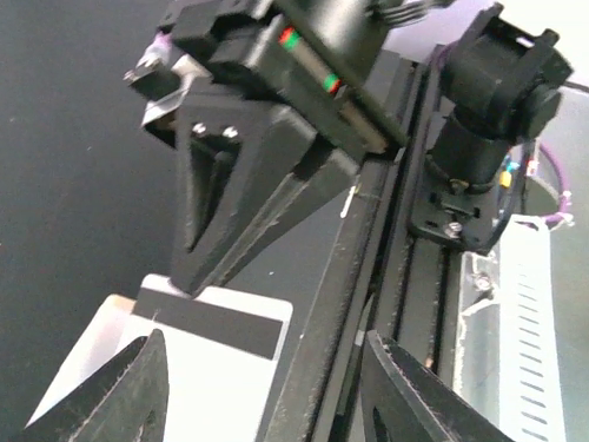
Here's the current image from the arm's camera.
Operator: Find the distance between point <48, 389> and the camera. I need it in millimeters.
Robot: roughly 254 millimeters
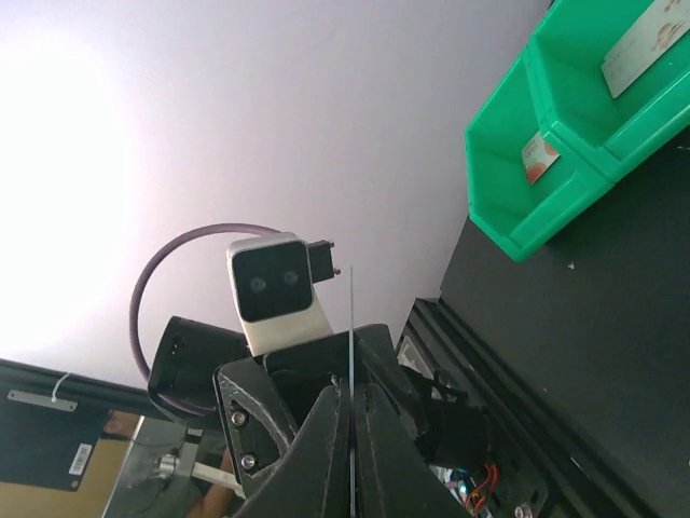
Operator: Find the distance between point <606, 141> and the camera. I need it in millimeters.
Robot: roughly 318 millimeters
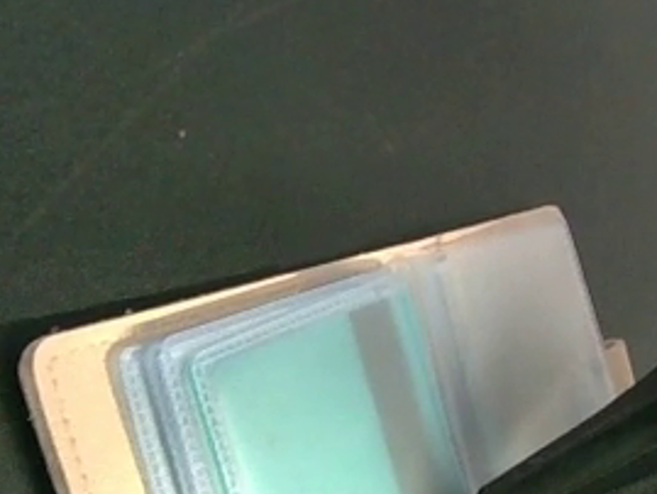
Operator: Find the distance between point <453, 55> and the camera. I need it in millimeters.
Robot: roughly 242 millimeters
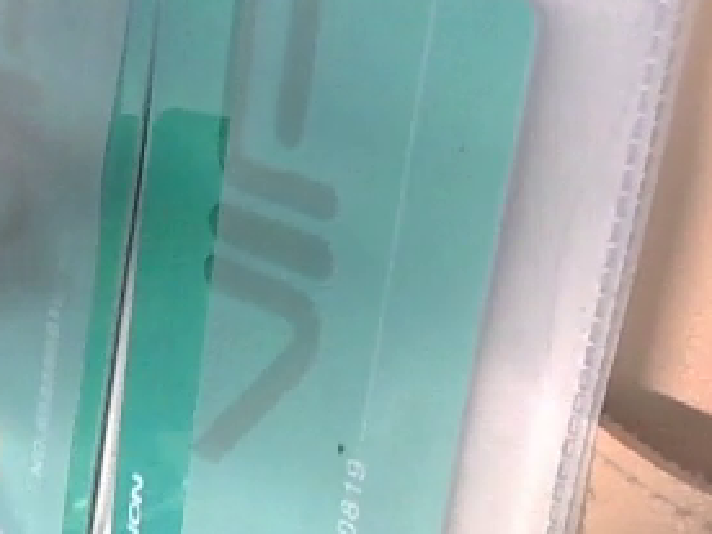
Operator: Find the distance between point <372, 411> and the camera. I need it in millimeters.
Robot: roughly 99 millimeters
